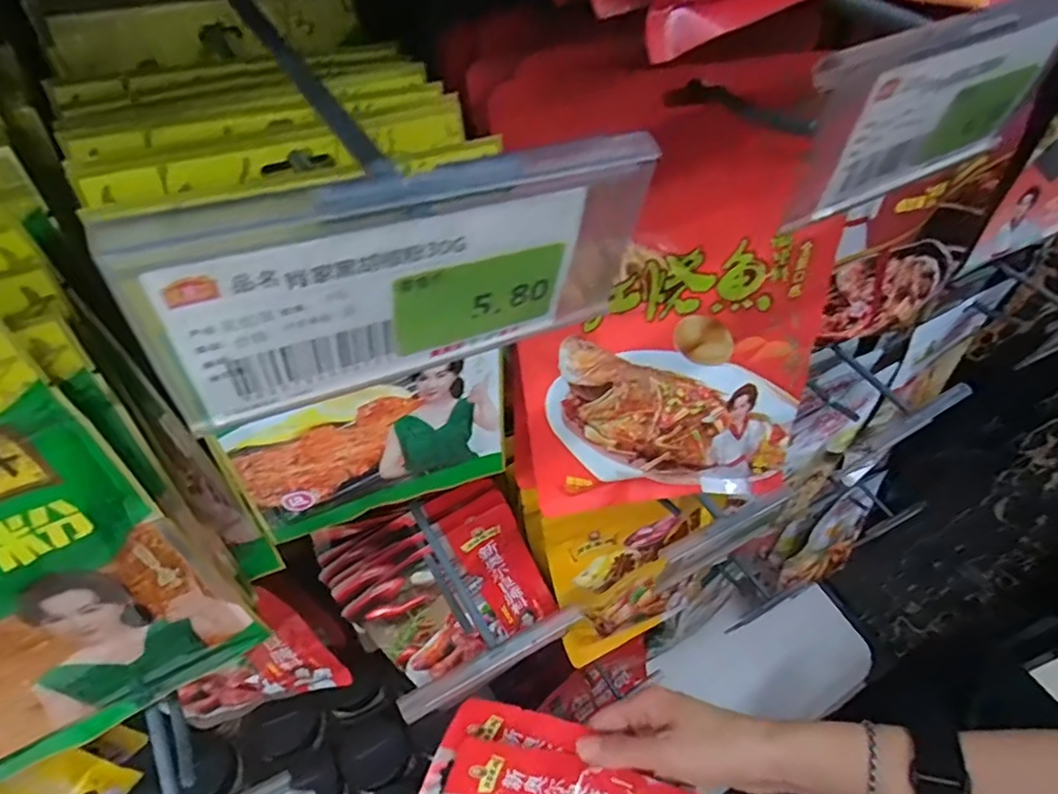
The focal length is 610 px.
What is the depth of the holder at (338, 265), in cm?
12.2
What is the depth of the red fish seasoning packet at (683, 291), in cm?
30.1
